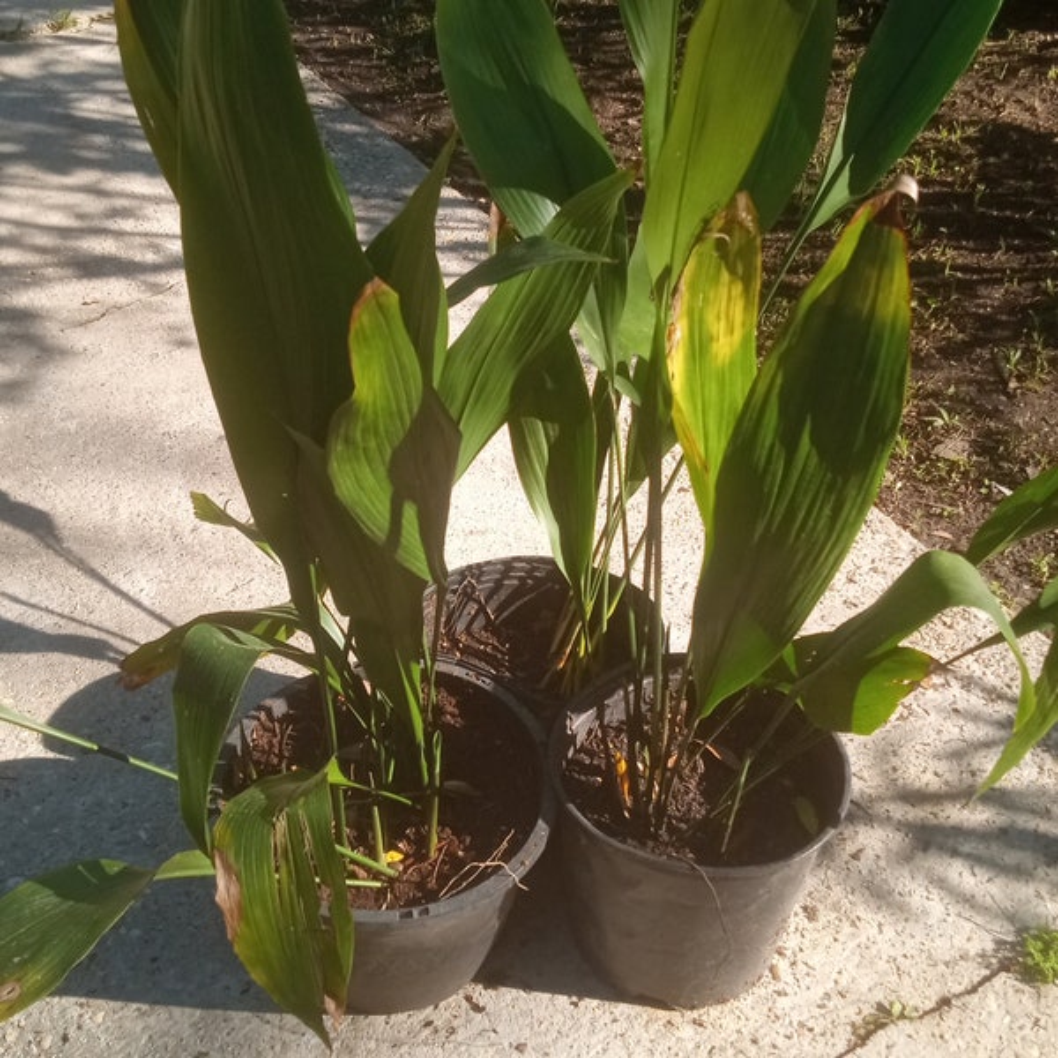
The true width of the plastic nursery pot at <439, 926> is 0.24 m.
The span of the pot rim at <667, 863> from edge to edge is 0.21 m.
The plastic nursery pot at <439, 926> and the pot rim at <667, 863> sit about 0.17 m from each other.
